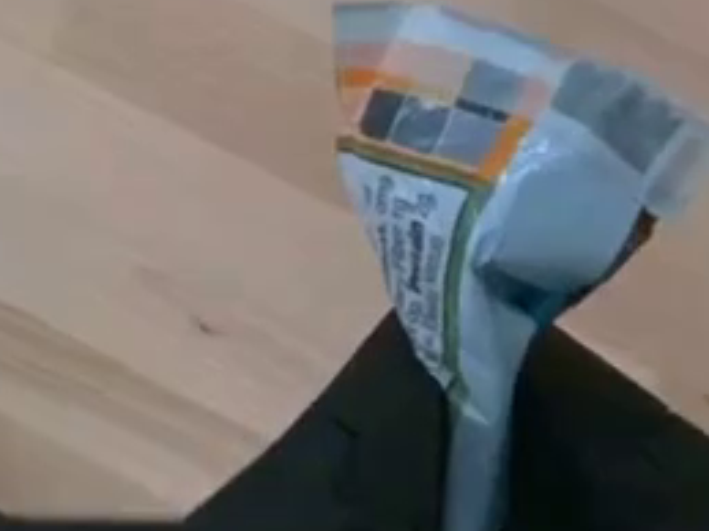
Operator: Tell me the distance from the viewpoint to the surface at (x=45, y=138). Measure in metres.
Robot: 0.317 m.
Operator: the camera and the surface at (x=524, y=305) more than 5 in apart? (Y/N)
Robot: N.
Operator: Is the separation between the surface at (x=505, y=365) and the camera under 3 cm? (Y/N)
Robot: N.
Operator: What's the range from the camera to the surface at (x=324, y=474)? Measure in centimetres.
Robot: 6.3 cm.
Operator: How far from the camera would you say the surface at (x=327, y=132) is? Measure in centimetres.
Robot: 29.1 cm.
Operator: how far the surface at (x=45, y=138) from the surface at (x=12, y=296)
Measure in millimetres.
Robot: 68 mm.
